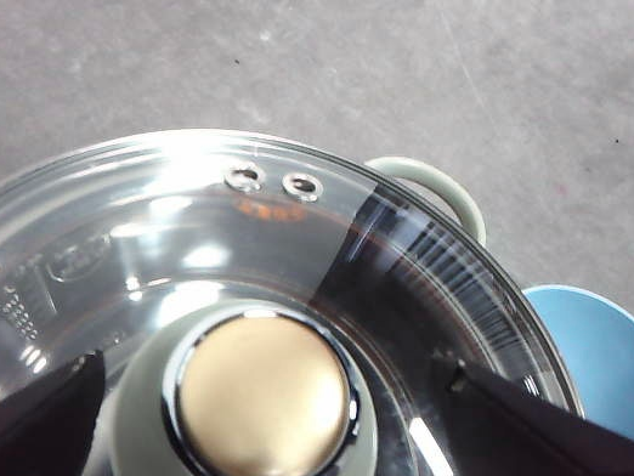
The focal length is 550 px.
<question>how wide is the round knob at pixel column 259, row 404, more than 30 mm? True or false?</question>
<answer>true</answer>
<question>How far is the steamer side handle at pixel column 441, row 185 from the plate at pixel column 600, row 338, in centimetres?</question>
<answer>About 15.3 cm apart.</answer>
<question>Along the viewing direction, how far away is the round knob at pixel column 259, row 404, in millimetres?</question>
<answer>Estimated at 129 mm.</answer>
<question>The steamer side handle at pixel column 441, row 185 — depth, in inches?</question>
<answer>Depth: 10.3 in.</answer>
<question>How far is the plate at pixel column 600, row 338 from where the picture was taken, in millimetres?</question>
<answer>That's 325 mm.</answer>
